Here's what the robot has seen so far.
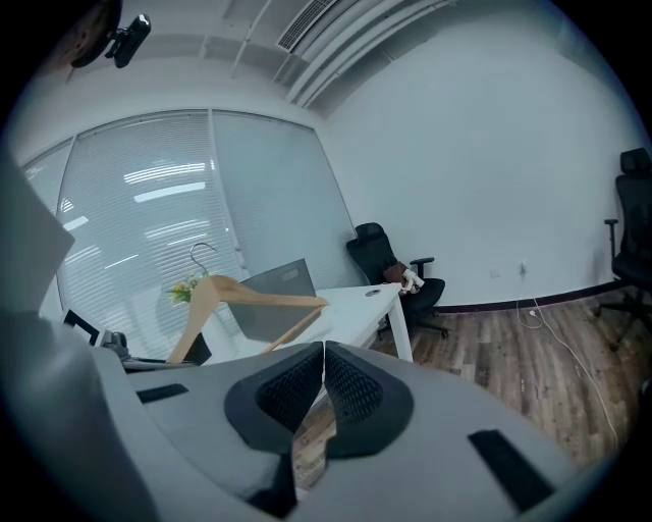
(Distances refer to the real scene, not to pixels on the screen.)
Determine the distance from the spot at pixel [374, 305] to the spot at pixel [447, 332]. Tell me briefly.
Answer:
It's about 41.3 inches.
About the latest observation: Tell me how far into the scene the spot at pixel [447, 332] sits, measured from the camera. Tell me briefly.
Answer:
39.8 inches, roughly.
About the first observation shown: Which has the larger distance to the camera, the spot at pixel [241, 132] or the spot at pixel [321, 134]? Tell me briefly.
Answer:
It would be the spot at pixel [321, 134].
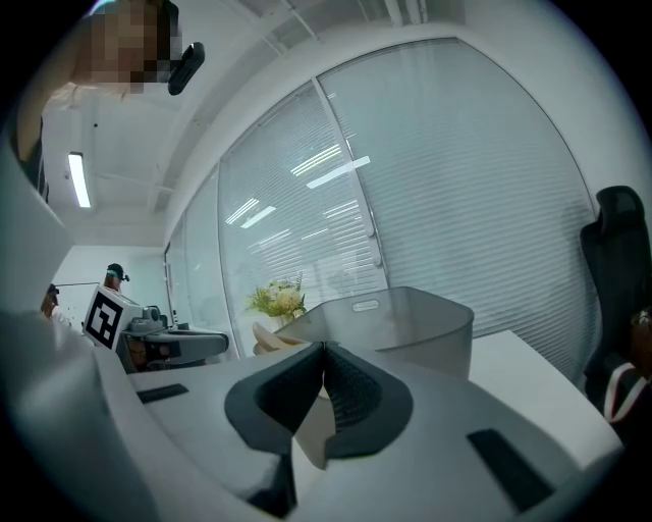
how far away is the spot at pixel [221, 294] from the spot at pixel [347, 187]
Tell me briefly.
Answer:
Roughly 45.9 inches.
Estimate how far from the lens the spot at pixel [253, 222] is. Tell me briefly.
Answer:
Estimated at 34.1 inches.
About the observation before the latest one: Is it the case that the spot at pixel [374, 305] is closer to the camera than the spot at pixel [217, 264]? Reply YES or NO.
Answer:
YES.
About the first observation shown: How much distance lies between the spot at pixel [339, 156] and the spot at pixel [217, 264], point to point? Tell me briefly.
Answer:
About 63.6 inches, straight-line.
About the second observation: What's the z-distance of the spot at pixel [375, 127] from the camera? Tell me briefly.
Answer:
Roughly 20.4 inches from the viewpoint.
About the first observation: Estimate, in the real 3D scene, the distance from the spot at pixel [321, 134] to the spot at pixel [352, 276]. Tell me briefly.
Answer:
It comes to 63.5 inches.
